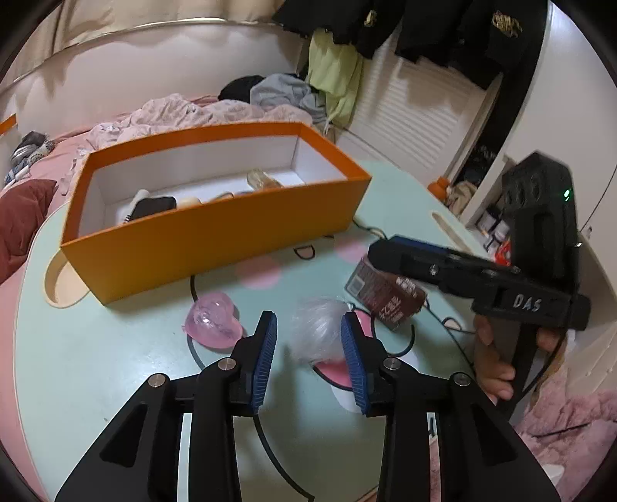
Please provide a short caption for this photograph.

Gripper above a cluttered pale green table

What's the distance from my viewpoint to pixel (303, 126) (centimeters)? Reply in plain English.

The distance between the camera and pixel (303, 126) comes out to 24.6 centimeters.

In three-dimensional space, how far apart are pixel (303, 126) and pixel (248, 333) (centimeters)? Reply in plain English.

The segment joining pixel (303, 126) and pixel (248, 333) has a length of 22.7 centimeters.

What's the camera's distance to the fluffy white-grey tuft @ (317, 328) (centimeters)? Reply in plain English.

From the viewpoint of this photo, the fluffy white-grey tuft @ (317, 328) is 13.1 centimeters away.

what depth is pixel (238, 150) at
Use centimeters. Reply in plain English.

In camera coordinates, pixel (238, 150) has a depth of 23.3 centimeters.

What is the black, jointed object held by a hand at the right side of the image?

It is a robotic gripper or a similar gripping device.

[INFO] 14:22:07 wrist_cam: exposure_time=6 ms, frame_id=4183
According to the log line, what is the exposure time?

The exposure time is 6 ms.

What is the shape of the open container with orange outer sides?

The container is rectangular.

